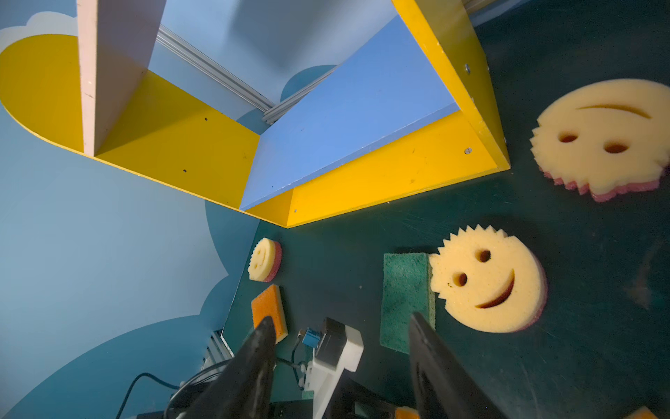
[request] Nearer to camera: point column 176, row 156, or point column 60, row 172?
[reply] Point column 176, row 156.
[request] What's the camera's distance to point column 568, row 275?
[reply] Around 22.7 centimeters.
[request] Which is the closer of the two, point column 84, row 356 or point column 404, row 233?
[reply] Point column 404, row 233.
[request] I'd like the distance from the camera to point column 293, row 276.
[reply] Around 54.5 centimeters.
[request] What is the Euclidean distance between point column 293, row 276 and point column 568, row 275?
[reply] Around 46.9 centimeters.
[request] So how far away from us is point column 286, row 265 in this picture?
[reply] Around 58.2 centimeters.
